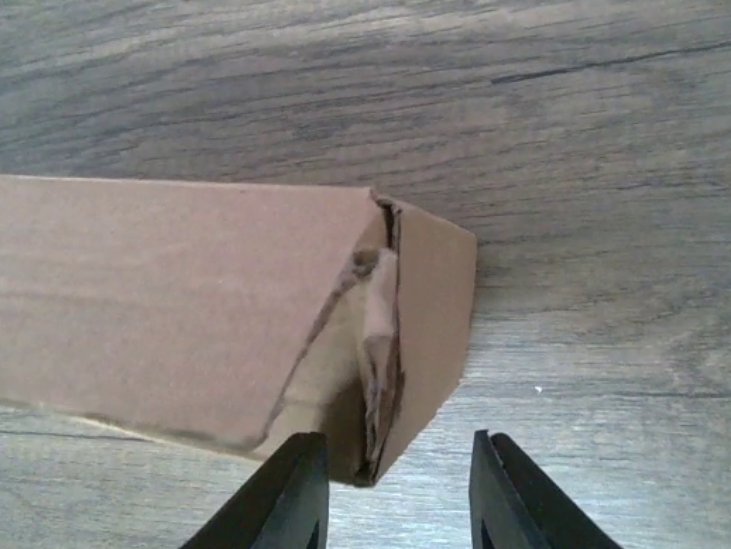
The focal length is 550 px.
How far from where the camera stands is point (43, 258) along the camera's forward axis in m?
0.142

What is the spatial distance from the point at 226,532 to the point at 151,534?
19.0 centimetres

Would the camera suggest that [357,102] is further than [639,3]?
Yes

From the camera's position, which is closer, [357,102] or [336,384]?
[336,384]

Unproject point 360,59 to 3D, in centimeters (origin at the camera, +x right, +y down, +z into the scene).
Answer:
(-0.2, -7.6, 19.4)

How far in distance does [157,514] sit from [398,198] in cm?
15.7

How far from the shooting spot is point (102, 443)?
23.0 cm

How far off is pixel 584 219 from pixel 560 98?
0.130ft

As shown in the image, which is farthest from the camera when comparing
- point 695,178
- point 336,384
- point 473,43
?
point 473,43

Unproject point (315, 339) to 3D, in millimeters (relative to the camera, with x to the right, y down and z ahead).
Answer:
(-10, 13, 110)

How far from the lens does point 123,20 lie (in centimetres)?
22.7

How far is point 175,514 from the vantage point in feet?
0.719

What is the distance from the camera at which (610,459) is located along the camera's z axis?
0.168 meters

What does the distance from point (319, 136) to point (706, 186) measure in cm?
12.7

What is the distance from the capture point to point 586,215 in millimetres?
170

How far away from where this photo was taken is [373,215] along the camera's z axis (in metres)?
0.115

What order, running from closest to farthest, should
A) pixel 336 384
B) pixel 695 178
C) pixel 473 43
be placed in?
1. pixel 336 384
2. pixel 695 178
3. pixel 473 43

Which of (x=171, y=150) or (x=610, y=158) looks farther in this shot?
(x=171, y=150)

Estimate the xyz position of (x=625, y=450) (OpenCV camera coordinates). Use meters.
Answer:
(0.081, 0.055, 0.167)

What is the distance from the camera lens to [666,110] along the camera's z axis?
162mm

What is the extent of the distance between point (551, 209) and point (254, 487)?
0.438 ft

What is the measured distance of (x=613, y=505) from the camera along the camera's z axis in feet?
0.551

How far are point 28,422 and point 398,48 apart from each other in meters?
0.218
